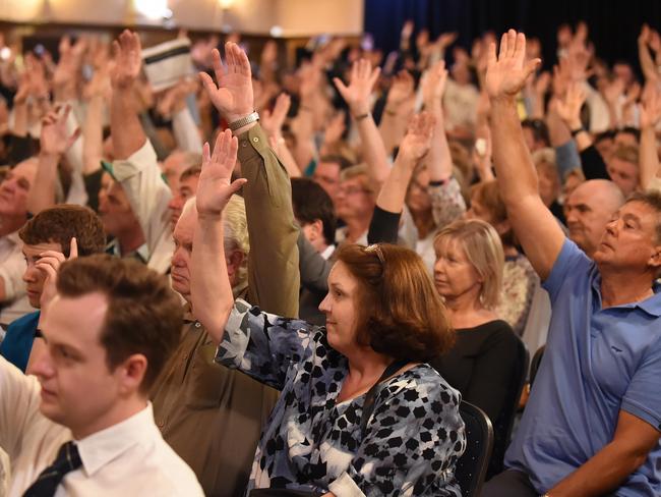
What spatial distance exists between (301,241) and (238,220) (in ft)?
2.07

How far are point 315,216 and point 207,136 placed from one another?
5.95m

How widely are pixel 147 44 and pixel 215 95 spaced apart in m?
11.1

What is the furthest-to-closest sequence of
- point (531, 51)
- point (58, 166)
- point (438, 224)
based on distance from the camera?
1. point (531, 51)
2. point (58, 166)
3. point (438, 224)

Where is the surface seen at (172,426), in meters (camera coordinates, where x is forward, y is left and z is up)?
(2.34, 0.36, -0.41)

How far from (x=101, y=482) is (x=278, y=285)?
90 cm

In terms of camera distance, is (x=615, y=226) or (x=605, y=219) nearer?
(x=615, y=226)

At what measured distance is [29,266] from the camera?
8.94 ft

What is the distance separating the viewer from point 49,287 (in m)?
1.99

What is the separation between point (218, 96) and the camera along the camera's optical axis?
2.42m

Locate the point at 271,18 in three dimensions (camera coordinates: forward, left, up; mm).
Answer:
(14578, 852, 3285)

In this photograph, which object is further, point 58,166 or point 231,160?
point 58,166

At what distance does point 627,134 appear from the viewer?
5414 mm

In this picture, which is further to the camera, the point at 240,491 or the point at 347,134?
the point at 347,134

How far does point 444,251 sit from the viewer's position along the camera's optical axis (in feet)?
10.4

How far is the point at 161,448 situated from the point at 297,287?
910 millimetres

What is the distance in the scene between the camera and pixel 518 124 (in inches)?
110

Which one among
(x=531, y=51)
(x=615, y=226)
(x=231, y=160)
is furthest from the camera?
(x=531, y=51)

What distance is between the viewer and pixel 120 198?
409 cm

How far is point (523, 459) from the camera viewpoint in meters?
2.60

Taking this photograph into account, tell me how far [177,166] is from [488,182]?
1.38 meters

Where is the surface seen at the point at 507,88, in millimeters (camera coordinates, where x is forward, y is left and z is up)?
(2830, -494, 445)

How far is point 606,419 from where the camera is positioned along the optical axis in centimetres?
252
